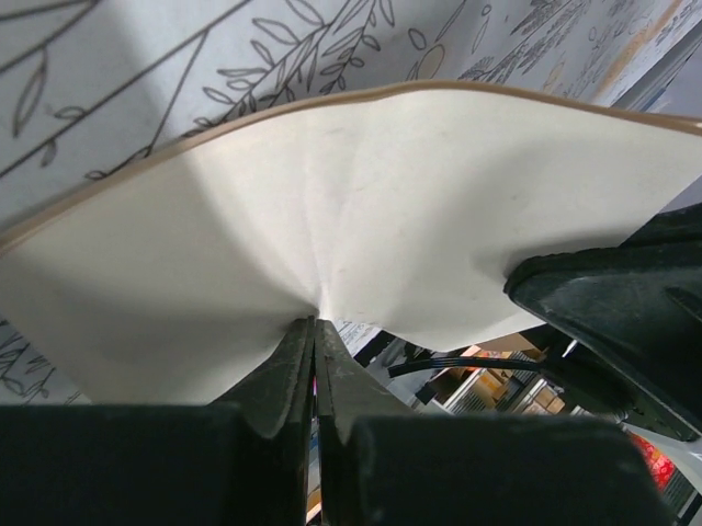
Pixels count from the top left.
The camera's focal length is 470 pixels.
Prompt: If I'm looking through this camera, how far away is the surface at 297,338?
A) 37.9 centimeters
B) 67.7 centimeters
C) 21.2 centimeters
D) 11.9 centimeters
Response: D

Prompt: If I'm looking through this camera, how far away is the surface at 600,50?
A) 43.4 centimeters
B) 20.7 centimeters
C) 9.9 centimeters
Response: B

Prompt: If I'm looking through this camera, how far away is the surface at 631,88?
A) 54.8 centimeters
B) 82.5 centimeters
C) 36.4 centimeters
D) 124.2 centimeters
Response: C

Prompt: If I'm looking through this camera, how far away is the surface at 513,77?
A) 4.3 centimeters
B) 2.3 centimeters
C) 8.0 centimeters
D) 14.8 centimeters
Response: D

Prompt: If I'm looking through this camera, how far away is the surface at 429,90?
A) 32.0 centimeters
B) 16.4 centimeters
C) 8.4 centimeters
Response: C

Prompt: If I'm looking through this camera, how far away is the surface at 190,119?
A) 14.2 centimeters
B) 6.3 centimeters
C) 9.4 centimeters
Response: B

